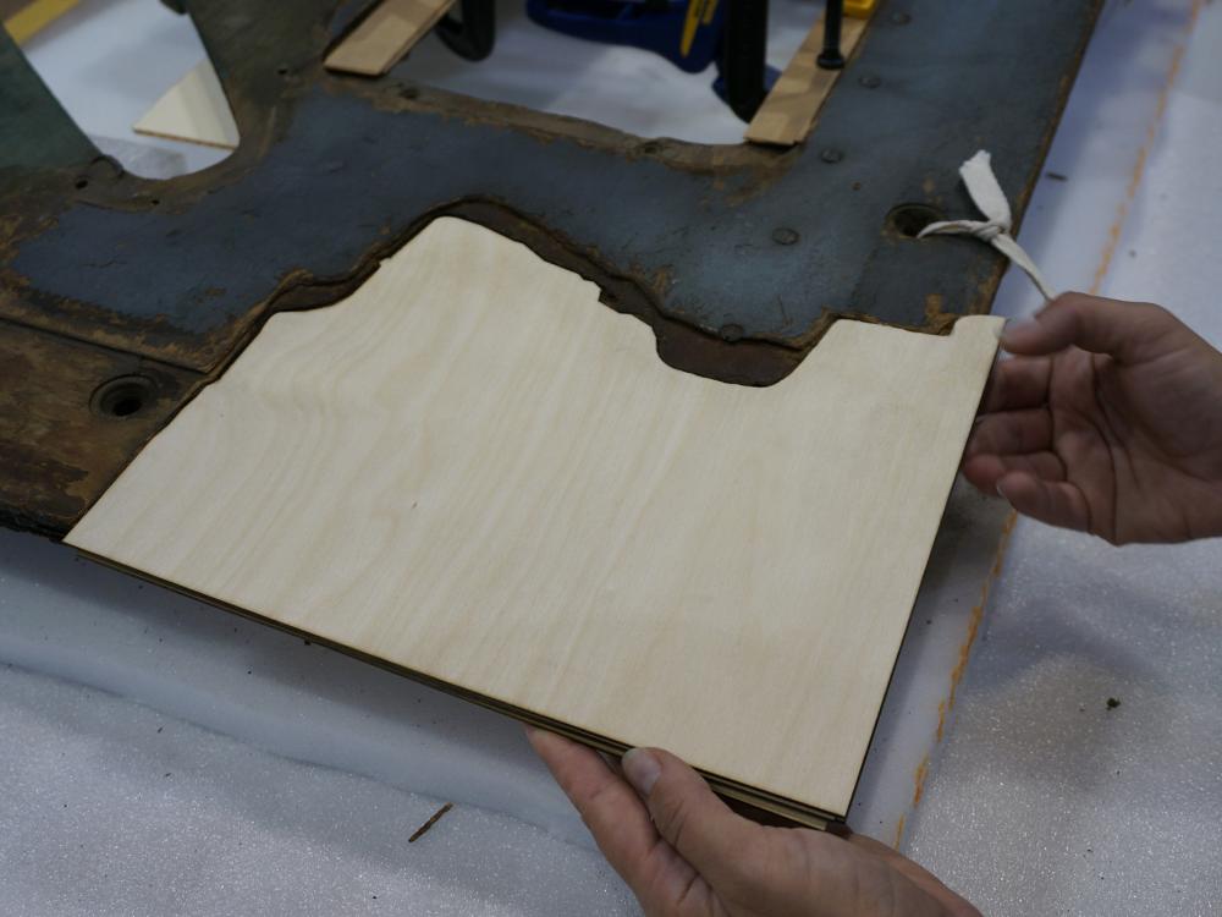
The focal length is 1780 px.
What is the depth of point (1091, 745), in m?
0.799
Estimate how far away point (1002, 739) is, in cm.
80.2
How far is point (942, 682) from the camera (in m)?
0.812
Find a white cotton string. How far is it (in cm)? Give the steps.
Pixel: (995, 220)
Opposite edges: (959, 166), (1045, 298)
Apparent size = √((1045 - 959)² + (298 - 166)²) = 158 px
True size ≈ 7.5 cm
Depth = focal length · true size / apparent size = 1780 · 7.5 / 158 = 84.5 cm
